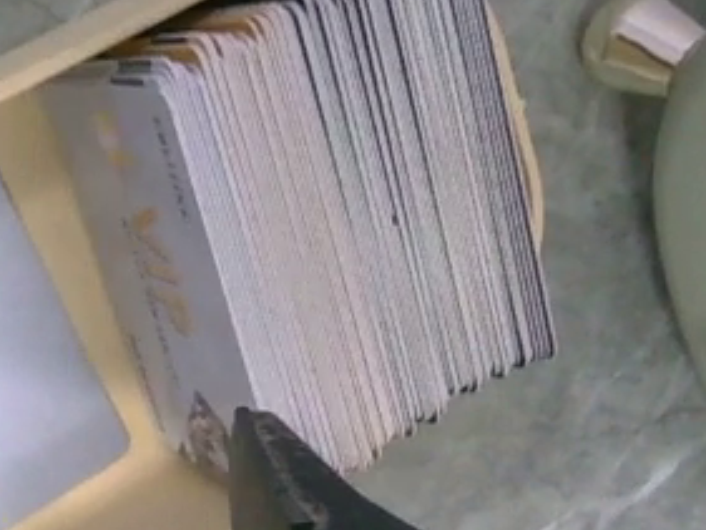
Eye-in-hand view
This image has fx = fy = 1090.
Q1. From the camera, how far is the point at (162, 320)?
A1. About 214 millimeters.

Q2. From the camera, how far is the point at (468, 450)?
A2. About 308 millimeters.

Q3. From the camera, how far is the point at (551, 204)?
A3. About 308 millimeters.

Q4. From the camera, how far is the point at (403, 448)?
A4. About 295 millimeters.

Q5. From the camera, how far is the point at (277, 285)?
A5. About 190 millimeters.

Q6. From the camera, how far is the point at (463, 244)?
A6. About 213 millimeters.

